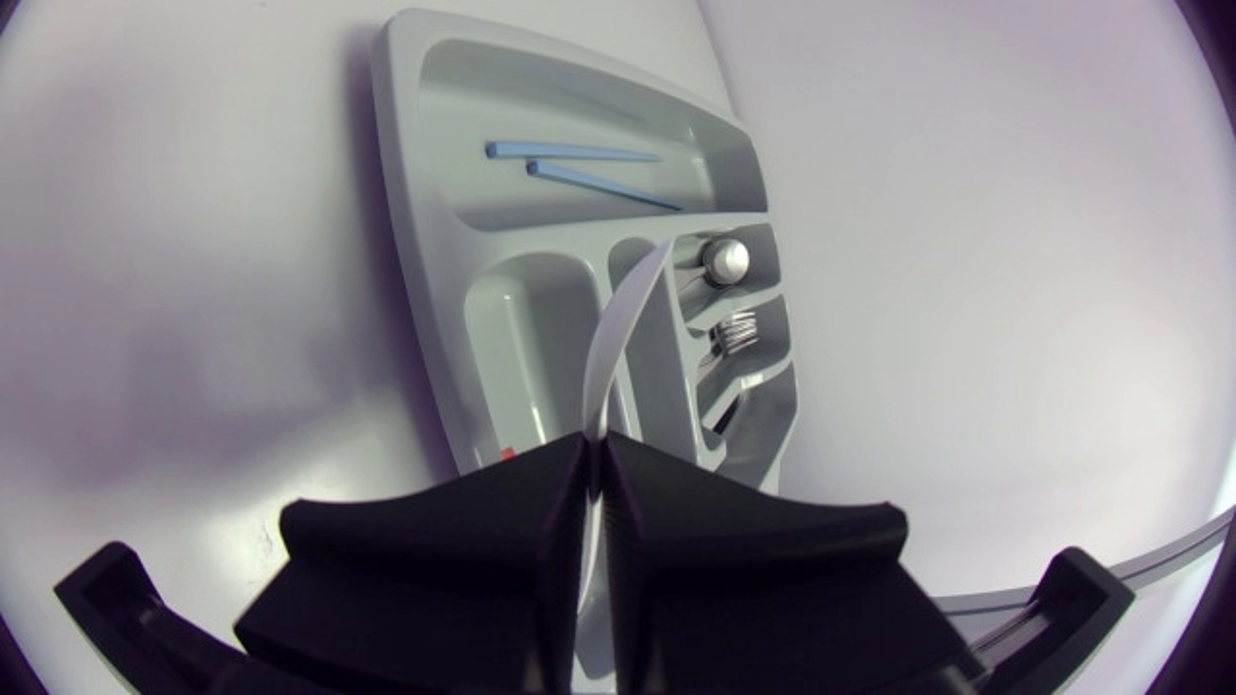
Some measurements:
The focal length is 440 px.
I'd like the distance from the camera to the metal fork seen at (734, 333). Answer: about 15.0 inches
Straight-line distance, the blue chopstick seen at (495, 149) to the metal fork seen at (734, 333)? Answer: about 10.9 inches
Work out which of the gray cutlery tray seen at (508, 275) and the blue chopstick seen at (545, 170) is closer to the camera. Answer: the gray cutlery tray
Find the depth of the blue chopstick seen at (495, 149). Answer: about 6.8 inches
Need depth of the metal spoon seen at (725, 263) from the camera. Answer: about 14.3 inches
